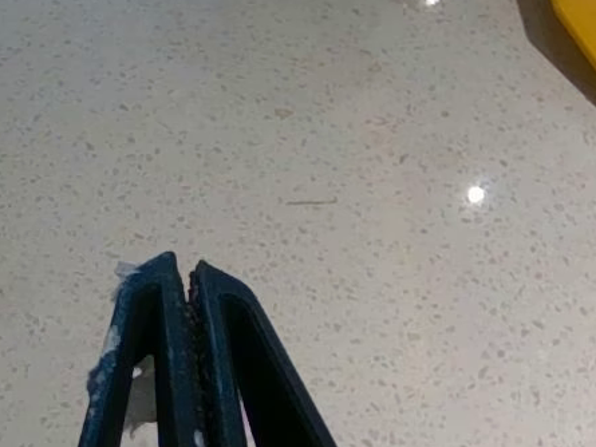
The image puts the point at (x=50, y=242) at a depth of 40.8 centimeters.
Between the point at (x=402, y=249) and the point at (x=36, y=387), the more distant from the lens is the point at (x=402, y=249).
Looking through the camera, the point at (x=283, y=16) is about 53.0 centimeters away.
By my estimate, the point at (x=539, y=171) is 49.2 centimeters from the camera.
